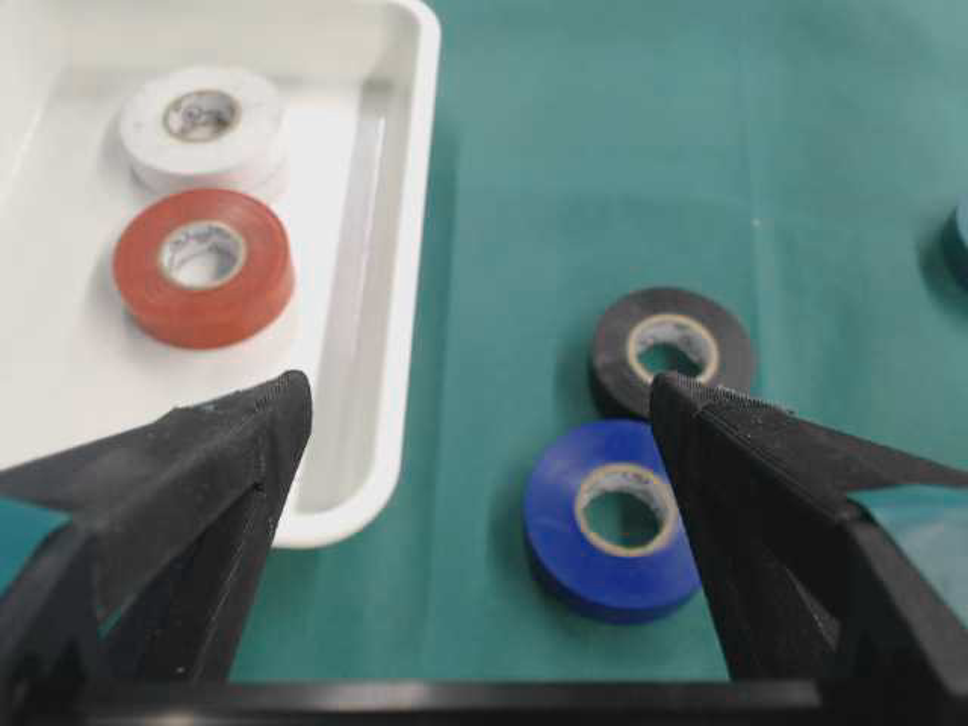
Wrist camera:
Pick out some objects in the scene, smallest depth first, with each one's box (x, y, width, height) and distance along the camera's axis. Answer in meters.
blue tape roll: [523, 419, 176, 204], 0.342 m
black tape roll: [591, 287, 164, 132], 0.403 m
red tape roll: [113, 189, 182, 159], 0.432 m
white tape roll: [119, 67, 165, 127], 0.467 m
white plastic tray: [0, 0, 440, 548], 0.502 m

